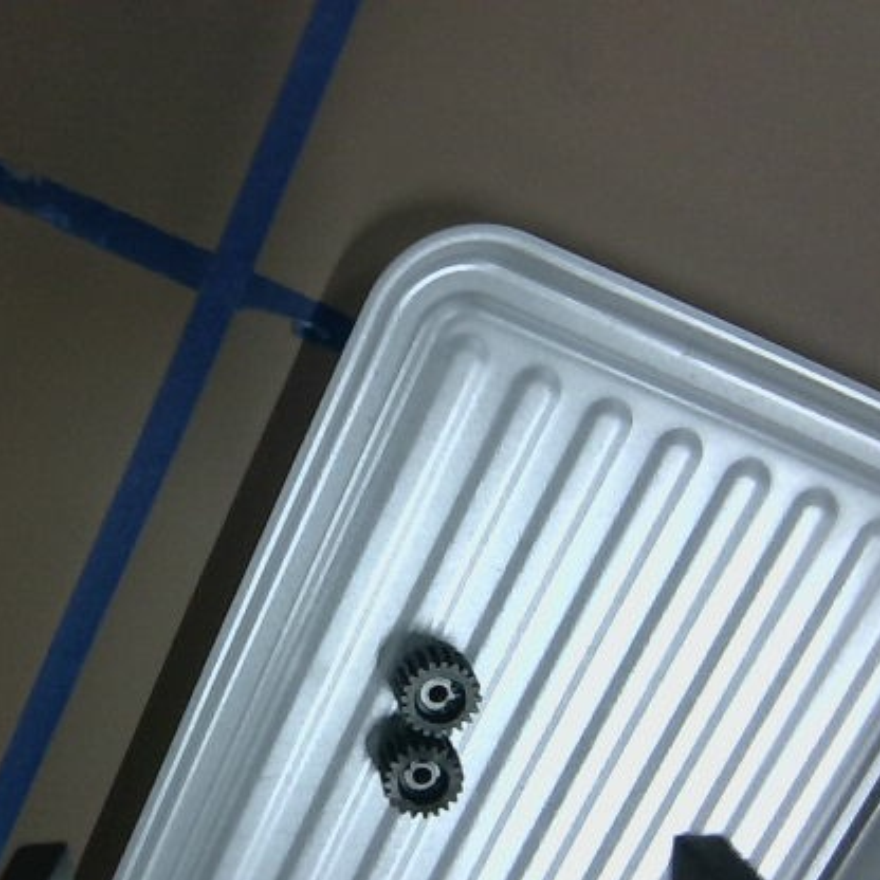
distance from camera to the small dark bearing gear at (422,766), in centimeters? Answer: The camera is 26.2 cm from the small dark bearing gear at (422,766).
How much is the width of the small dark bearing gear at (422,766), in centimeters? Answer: Around 2.3 cm, I'd say.
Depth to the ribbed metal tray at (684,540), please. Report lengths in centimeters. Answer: 25.4 cm.
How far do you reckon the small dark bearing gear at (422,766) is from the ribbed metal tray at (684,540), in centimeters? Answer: 9.1 cm
